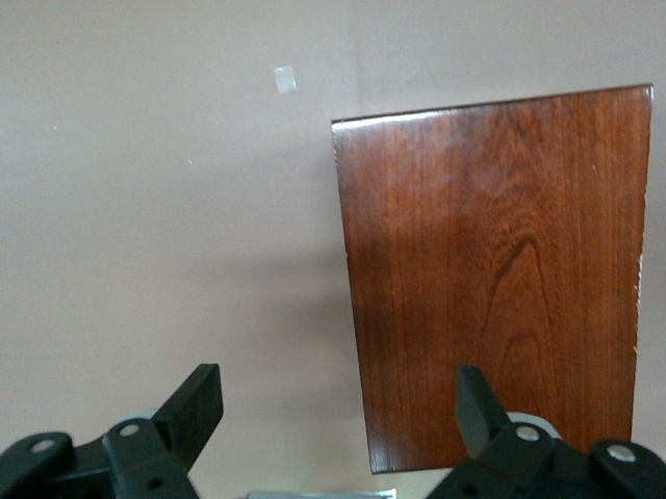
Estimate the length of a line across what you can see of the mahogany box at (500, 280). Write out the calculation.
Actual size ≈ 25.5 cm
Edges: (350, 298), (639, 265)
Size in the image = √((639 - 350)² + (298 - 265)²) = 291 px
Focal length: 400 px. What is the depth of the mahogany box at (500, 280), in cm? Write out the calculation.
Depth = focal length · actual size / size in the image = 400 · 25.5 / 291 = 35.1 cm
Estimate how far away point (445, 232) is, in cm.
34.6
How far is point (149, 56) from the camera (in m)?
0.511
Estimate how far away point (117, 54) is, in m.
0.511
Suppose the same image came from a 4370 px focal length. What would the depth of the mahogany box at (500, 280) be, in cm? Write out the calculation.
Depth = focal length · actual size / size in the image = 4370 · 25.5 / 291 = 382.9 cm
